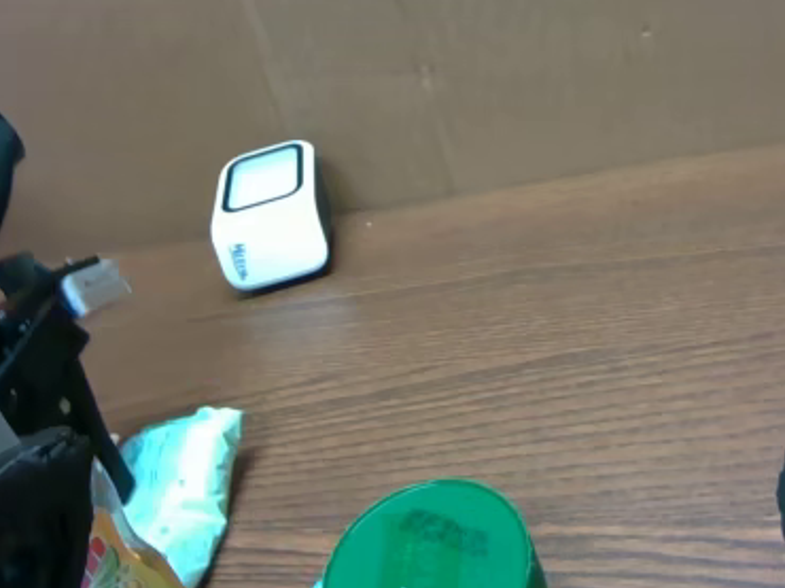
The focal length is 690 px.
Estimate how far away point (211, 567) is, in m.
0.331
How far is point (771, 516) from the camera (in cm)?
27.8
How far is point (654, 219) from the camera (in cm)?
51.9
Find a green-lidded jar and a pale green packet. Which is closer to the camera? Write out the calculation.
Green-lidded jar: at (438, 544), depth ≈ 20.9 cm
Pale green packet: at (183, 451), depth ≈ 37.2 cm
Compare the depths: 20.9 < 37.2
Answer: green-lidded jar
